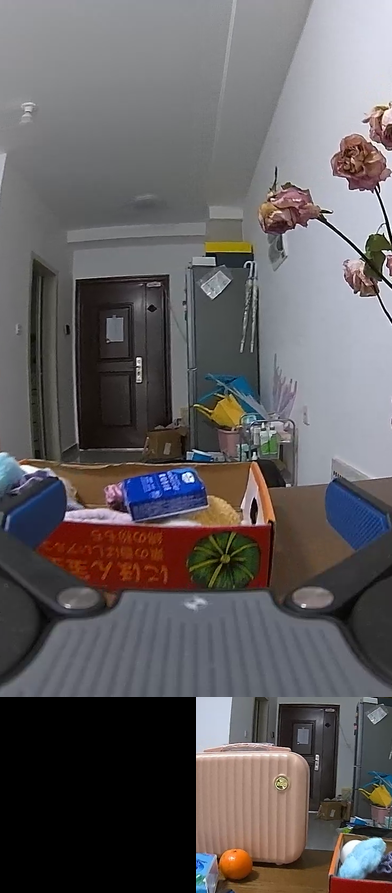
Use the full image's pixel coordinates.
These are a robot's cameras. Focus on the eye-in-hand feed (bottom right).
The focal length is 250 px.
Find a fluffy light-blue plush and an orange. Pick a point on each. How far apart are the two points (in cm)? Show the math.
Fluffy light-blue plush: at (362, 857), depth ≈ 35.5 cm
Orange: at (235, 864), depth ≈ 43.4 cm
Difference in the image plane ≈ 21.6 cm
Depth difference = 43.4 − 35.5 = 7.9 cm
Distance = √(difference in the image plane² + depth difference²) = √(21.6² + 7.9²) = 23.0 cm
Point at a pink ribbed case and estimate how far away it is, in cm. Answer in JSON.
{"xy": [239, 809], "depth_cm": 48.3}
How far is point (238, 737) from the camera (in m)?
2.759
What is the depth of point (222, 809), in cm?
48.4
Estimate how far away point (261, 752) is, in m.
0.463
